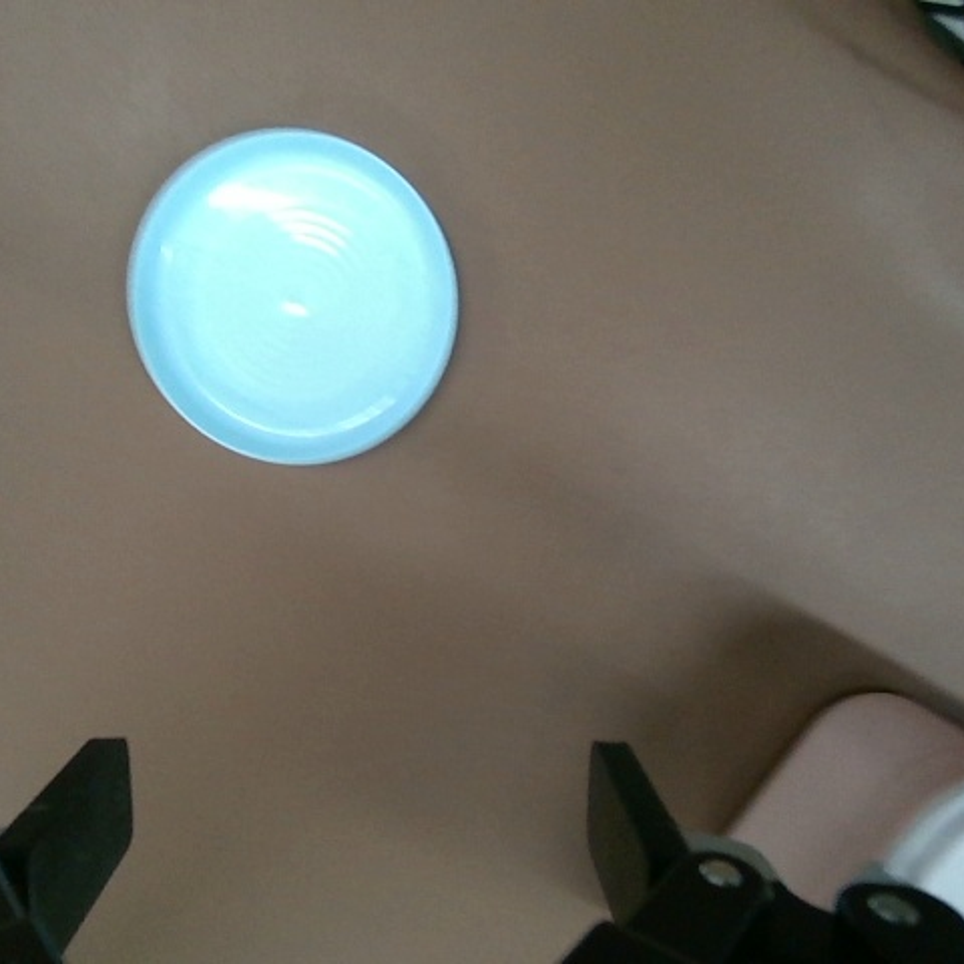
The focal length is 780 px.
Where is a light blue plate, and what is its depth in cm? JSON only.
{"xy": [292, 270], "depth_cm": 45.0}
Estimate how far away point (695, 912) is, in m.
0.096
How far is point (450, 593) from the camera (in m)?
0.502
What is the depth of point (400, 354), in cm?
45.8
